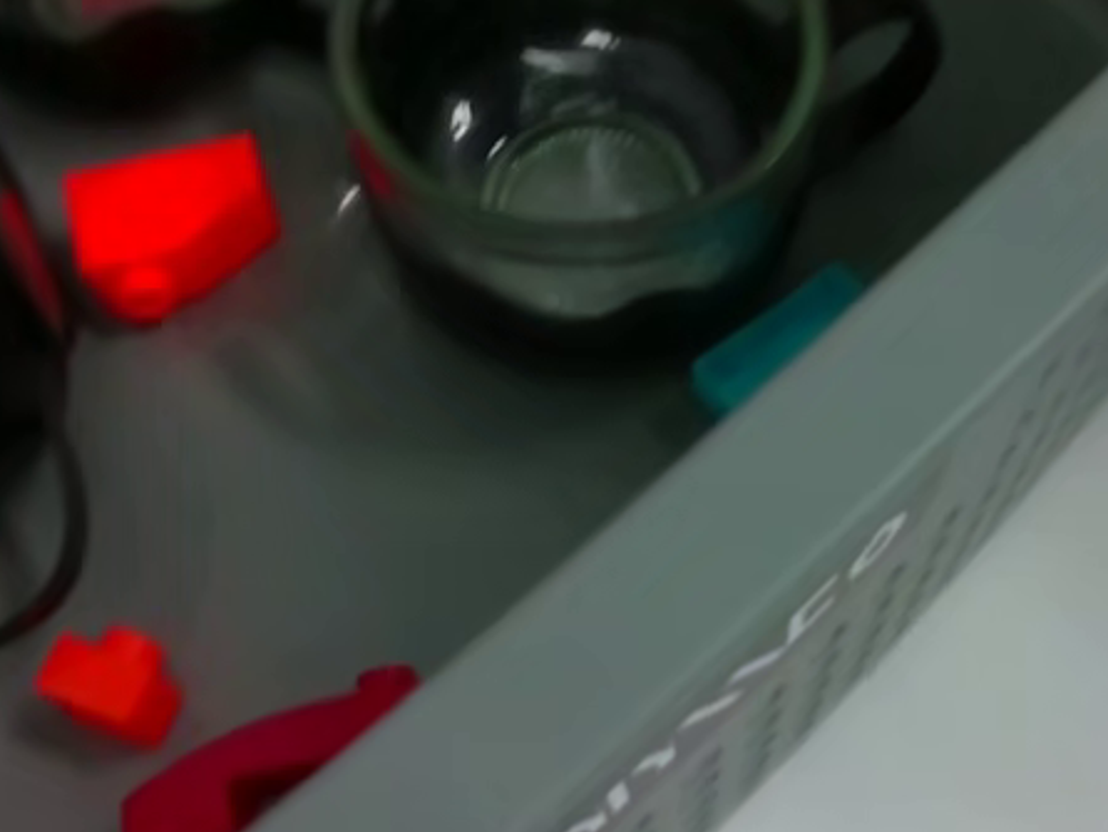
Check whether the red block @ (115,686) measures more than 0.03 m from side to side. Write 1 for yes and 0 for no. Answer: 0
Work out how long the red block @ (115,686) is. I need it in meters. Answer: 0.02 m.
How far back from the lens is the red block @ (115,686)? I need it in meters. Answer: 0.23 m.
